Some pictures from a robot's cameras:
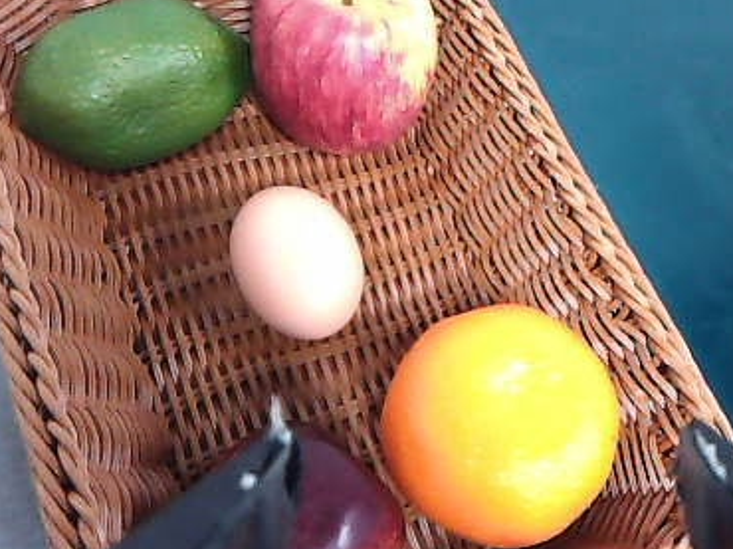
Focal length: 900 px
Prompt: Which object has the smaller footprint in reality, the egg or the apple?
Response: egg

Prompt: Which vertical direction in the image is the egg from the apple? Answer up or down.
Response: down

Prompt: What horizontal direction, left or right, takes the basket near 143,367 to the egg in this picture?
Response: right

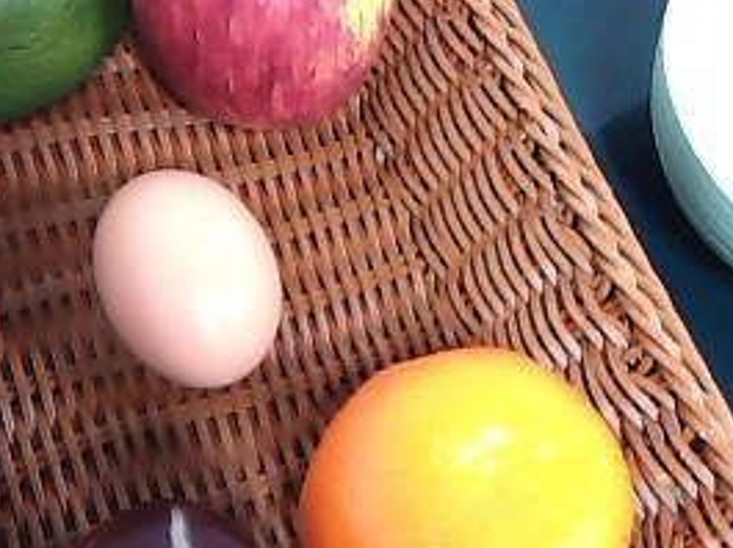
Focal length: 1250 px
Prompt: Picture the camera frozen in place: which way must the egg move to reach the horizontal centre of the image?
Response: right

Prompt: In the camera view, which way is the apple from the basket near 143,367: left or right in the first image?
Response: right

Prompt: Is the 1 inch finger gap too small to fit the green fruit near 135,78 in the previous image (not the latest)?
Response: yes

